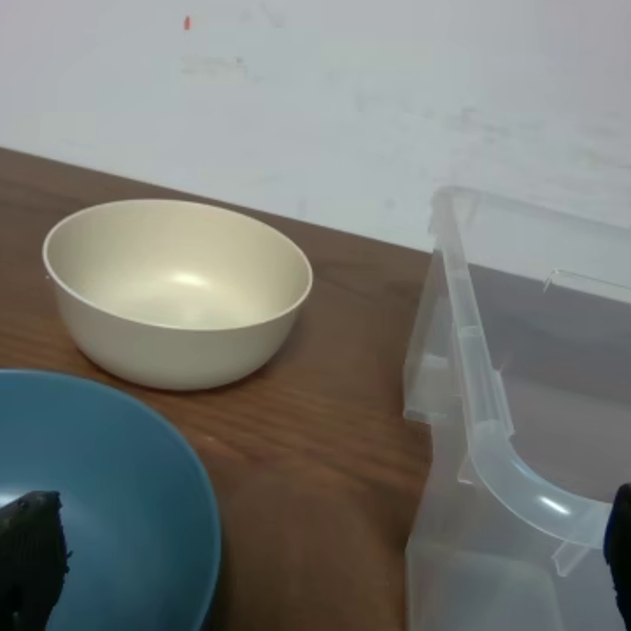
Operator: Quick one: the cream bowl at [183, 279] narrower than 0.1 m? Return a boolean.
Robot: False
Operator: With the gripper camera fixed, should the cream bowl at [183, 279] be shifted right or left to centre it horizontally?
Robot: Right
